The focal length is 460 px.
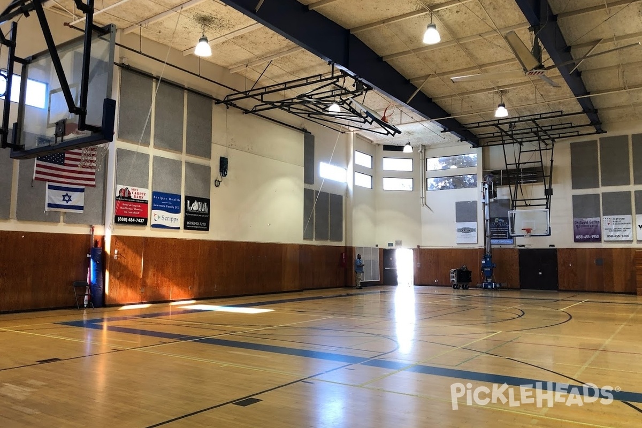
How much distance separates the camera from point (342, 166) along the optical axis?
2261 cm

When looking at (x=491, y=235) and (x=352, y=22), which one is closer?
(x=352, y=22)

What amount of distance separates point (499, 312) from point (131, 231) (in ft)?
33.8

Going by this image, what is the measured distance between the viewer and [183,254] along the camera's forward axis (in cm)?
1460

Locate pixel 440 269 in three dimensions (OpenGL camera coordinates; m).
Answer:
(6.12, -2.87, -23.88)

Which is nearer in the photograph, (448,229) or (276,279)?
(276,279)

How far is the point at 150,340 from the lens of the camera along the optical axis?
24.2ft

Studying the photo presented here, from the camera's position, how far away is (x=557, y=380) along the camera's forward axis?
4.95 metres

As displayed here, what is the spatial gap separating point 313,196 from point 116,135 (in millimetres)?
9340

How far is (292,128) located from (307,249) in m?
5.13

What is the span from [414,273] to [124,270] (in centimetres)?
1564

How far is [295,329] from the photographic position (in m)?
8.65

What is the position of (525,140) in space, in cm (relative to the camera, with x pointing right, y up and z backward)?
(975, 352, -2220)

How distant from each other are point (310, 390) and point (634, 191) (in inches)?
817

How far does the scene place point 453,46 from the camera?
45.0ft

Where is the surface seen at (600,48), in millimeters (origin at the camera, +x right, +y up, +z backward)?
(8229, 4884, -13703)

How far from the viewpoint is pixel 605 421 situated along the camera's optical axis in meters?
3.65

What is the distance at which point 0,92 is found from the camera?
7406 mm

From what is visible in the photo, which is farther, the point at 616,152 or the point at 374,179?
the point at 374,179

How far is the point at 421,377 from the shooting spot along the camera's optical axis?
16.5 feet

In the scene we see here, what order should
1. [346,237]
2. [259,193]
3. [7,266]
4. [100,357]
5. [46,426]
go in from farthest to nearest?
[346,237], [259,193], [7,266], [100,357], [46,426]

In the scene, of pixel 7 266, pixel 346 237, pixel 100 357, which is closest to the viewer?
pixel 100 357

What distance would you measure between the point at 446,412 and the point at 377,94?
600 inches
